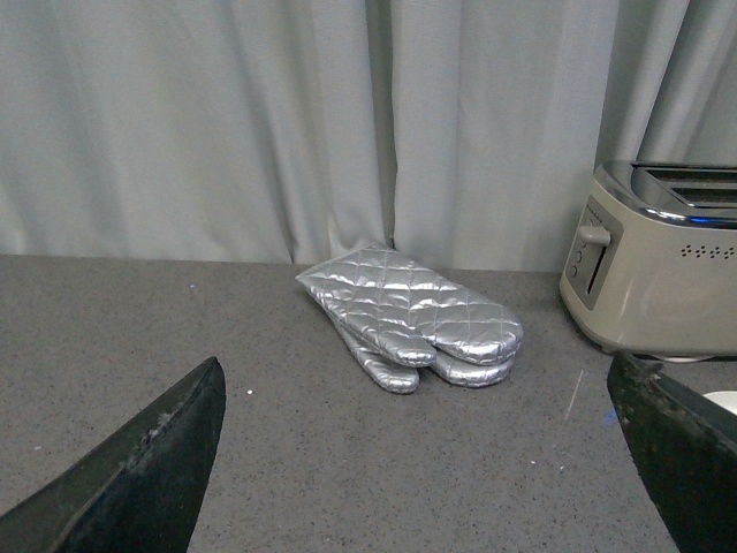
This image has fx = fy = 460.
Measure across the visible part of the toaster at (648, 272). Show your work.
Real size ≈ 22.1 cm
Edge pixels: (648, 164), (648, 354)
Size in the image = 354 - 164 = 190 px
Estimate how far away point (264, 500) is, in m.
0.374
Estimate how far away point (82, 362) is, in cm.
50.7
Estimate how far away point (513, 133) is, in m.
0.583
